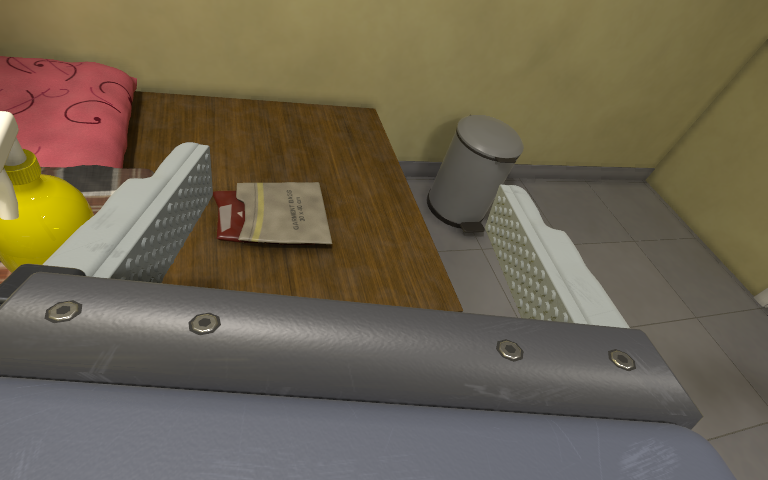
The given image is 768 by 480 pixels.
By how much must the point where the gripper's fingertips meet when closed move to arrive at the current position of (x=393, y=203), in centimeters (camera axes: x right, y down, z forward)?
(3.7, -8.5, 108.1)

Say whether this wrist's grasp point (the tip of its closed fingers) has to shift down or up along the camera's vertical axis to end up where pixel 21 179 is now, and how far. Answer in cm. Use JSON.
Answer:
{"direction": "up", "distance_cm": 3.2}

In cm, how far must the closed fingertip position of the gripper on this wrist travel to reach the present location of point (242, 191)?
99.2

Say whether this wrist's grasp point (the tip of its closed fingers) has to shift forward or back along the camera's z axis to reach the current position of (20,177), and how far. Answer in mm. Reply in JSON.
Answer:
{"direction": "forward", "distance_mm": 204}

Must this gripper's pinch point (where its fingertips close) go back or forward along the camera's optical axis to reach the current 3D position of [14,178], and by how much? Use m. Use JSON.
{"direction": "forward", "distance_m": 0.203}

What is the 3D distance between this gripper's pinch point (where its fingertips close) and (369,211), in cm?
103.6

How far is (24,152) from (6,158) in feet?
0.137

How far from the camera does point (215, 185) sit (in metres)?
1.121

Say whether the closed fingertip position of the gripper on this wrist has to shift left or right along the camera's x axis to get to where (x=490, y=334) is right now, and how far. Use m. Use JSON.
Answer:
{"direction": "right", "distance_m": 0.029}

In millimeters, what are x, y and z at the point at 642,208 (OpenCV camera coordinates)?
(1280, -156, 2167)

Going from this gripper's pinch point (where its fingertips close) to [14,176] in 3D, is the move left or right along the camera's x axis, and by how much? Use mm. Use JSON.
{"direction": "left", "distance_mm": 297}

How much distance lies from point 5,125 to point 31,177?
48 millimetres

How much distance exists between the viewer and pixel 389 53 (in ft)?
4.702

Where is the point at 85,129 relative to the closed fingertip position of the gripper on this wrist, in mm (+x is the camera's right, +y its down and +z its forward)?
(-652, -226, 809)

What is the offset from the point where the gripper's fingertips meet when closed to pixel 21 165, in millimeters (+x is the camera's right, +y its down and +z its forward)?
(-292, -43, 203)

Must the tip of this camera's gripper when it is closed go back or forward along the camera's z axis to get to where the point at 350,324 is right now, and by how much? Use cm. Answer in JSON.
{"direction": "back", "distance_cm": 8.9}

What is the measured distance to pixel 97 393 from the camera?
5.6cm

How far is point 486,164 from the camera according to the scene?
1.505m

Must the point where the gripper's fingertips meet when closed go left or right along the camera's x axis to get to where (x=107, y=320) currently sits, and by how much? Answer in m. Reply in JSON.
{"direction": "left", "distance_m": 0.032}

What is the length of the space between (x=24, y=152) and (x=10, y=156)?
20 millimetres
